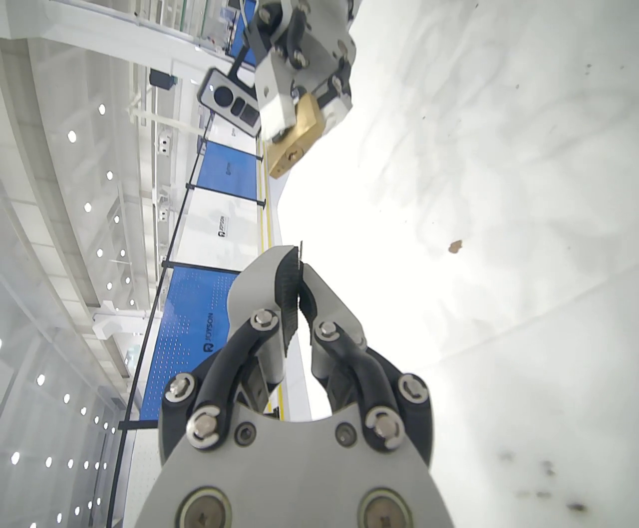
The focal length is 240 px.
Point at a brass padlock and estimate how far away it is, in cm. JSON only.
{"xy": [292, 142], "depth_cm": 13.4}
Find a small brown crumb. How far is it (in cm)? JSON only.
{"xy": [454, 246], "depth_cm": 22.3}
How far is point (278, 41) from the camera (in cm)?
14.0
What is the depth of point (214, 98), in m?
0.219
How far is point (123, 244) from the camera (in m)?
5.198
